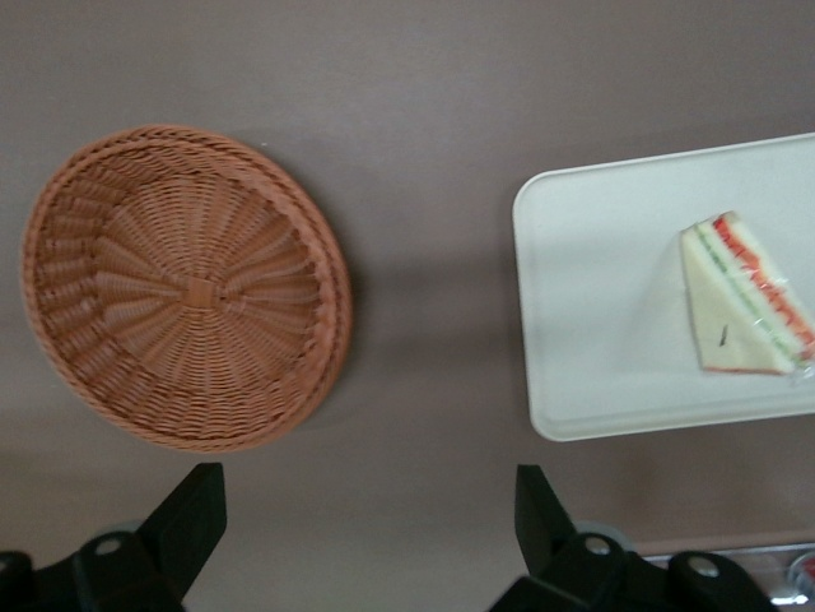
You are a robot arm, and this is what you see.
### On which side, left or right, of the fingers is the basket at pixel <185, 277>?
left

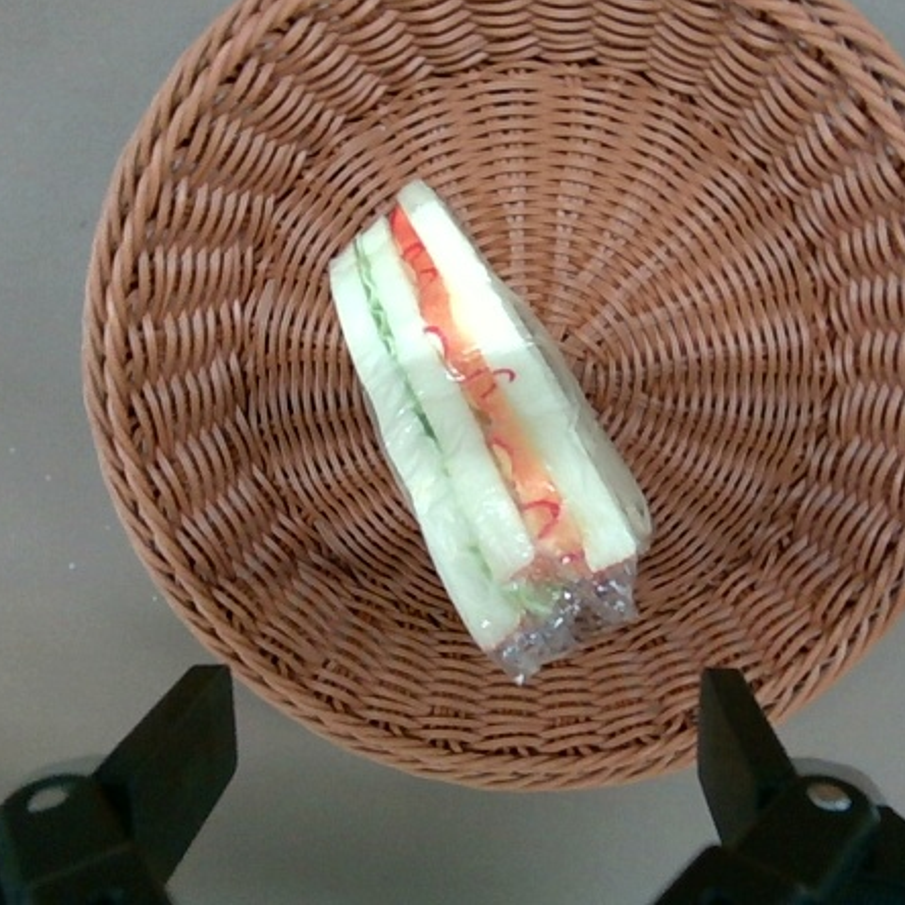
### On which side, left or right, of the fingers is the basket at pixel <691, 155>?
right

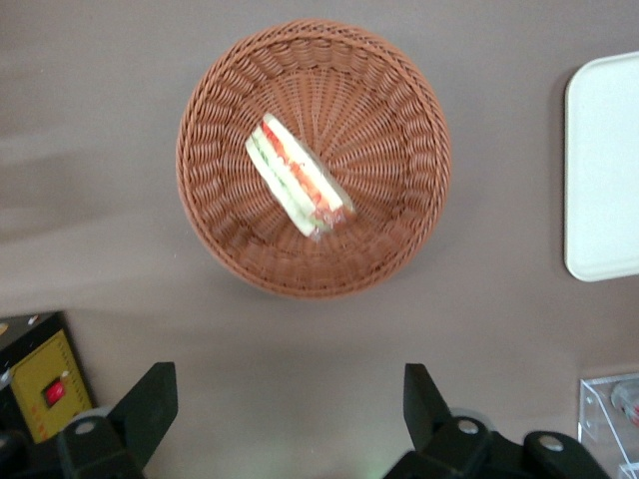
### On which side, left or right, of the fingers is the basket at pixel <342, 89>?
right

